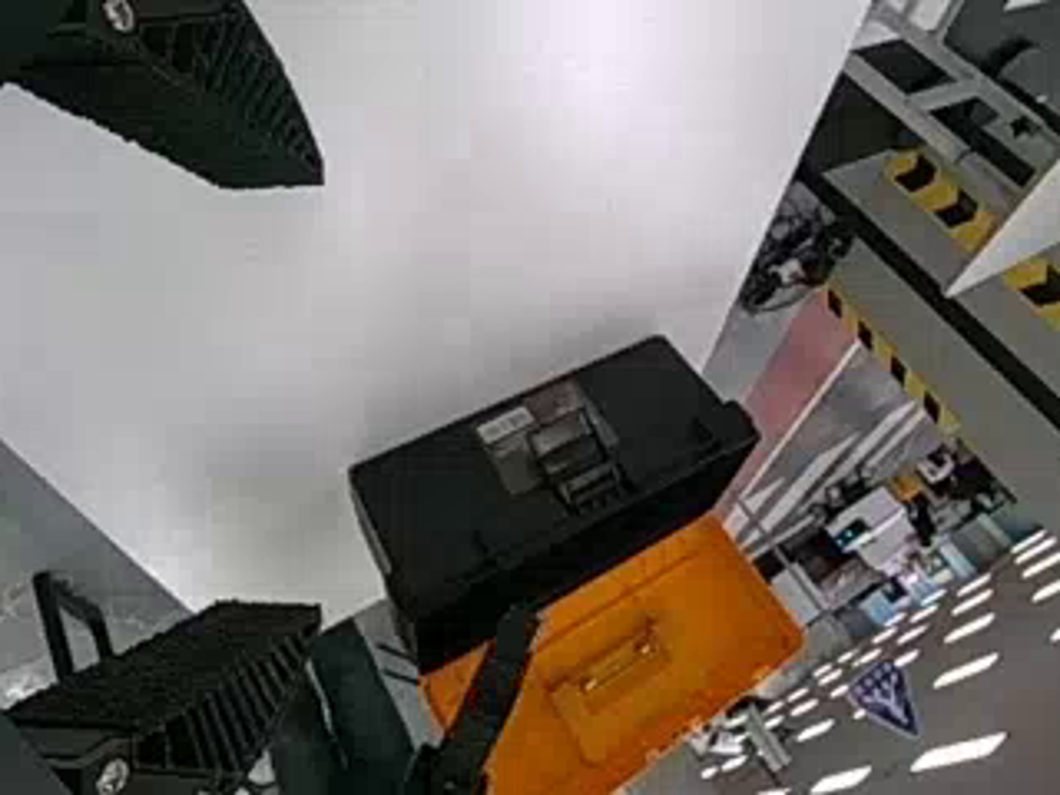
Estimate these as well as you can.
- Depth to the black toolbox at [525, 498], please. Give it in millimeters. Number only.
= 590
- The black toolbox at [525, 498] — real length in millimeters? Number only.
= 345
